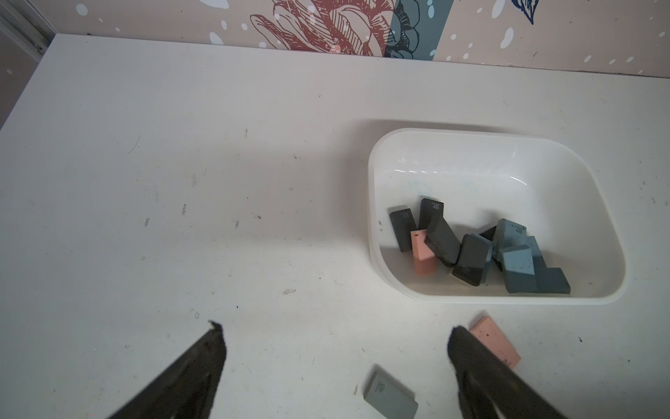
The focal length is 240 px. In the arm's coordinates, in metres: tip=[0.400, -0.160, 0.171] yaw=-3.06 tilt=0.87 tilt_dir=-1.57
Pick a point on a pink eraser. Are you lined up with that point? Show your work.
Pink eraser: pixel (485, 330)
Going straight down, the gripper lands at: (319, 320)
Gap right in the image ≈ 0.170 m
Gap up in the image ≈ -0.010 m
Image right, in the arm's axes = (cos(yaw), sin(yaw)) = (cos(-3.06), sin(-3.06)) = (-0.997, -0.082)
Image up, in the arm's axes = (-sin(yaw), cos(yaw)) = (0.082, -0.997)
Move = gap right * image right + gap up * image up = 0.170 * (-0.997, -0.082) + (-0.010) * (0.082, -0.997) = (-0.170, -0.004) m
Target = tip + move = (0.400, -0.160) + (-0.170, -0.004) = (0.230, -0.164) m
Length of the move = sqrt((-0.170)^2 + (-0.004)^2) = 0.170 m
Lined up (within 0.02 m)? 0.170 >= 0.02, so no
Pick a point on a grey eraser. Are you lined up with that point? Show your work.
Grey eraser: pixel (392, 402)
Going straight down, the gripper lands at: (319, 320)
Gap right in the image ≈ 0.068 m
Gap up in the image ≈ -0.064 m
Image right, in the arm's axes = (cos(yaw), sin(yaw)) = (cos(-3.06), sin(-3.06)) = (-0.997, -0.082)
Image up, in the arm's axes = (-sin(yaw), cos(yaw)) = (0.082, -0.997)
Move = gap right * image right + gap up * image up = 0.068 * (-0.997, -0.082) + (-0.064) * (0.082, -0.997) = (-0.073, 0.058) m
Target = tip + move = (0.400, -0.160) + (-0.073, 0.058) = (0.327, -0.102) m
Length of the move = sqrt((-0.073)^2 + 0.058^2) = 0.093 m
Lined up (within 0.02 m)? 0.093 >= 0.02, so no
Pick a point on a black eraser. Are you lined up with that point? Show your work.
Black eraser: pixel (403, 223)
Going straight down, the gripper lands at: (319, 320)
Gap right in the image ≈ 0.094 m
Gap up in the image ≈ 0.095 m
Image right, in the arm's axes = (cos(yaw), sin(yaw)) = (cos(-3.06), sin(-3.06)) = (-0.997, -0.082)
Image up, in the arm's axes = (-sin(yaw), cos(yaw)) = (0.082, -0.997)
Move = gap right * image right + gap up * image up = 0.094 * (-0.997, -0.082) + 0.095 * (0.082, -0.997) = (-0.086, -0.102) m
Target = tip + move = (0.400, -0.160) + (-0.086, -0.102) = (0.314, -0.262) m
Length of the move = sqrt((-0.086)^2 + (-0.102)^2) = 0.133 m
Lined up (within 0.02 m)? 0.133 >= 0.02, so no
